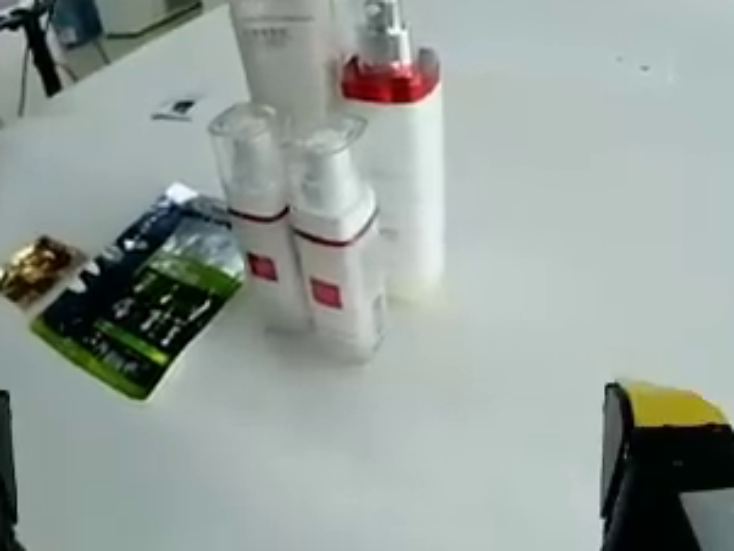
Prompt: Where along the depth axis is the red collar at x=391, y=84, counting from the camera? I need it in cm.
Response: The red collar at x=391, y=84 sits about 19.2 cm away.

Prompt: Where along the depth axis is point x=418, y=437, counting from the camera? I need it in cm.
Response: Point x=418, y=437 sits about 22.2 cm away.

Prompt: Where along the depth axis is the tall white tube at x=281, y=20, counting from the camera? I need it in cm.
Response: The tall white tube at x=281, y=20 sits about 20.1 cm away.

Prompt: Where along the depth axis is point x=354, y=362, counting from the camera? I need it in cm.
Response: Point x=354, y=362 sits about 25.3 cm away.

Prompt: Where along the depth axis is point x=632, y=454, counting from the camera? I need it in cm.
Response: Point x=632, y=454 sits about 8.2 cm away.

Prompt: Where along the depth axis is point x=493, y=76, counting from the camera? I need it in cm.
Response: Point x=493, y=76 sits about 47.8 cm away.

